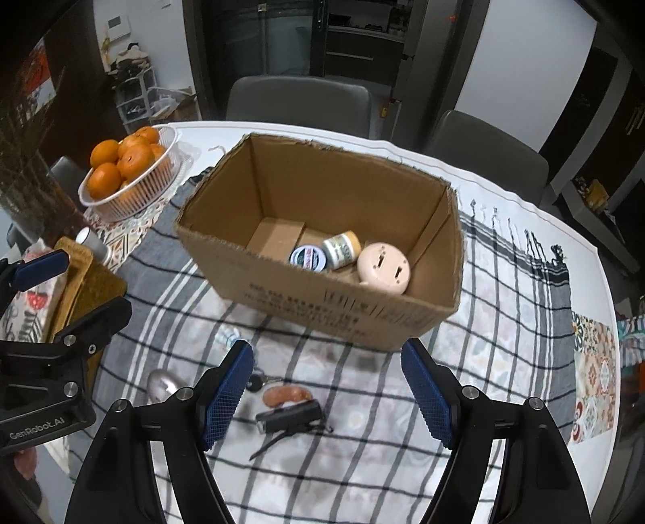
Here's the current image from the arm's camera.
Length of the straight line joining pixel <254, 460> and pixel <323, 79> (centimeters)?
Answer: 71.9 centimeters.
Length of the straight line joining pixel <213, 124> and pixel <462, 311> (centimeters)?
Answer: 70.0 centimeters.
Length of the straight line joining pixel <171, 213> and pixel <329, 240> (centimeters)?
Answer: 28.9 centimeters.
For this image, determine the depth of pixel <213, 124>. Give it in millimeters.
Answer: 519 millimeters.
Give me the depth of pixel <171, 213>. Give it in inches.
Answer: 14.3 inches.
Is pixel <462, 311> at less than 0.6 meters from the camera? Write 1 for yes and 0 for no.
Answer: 1
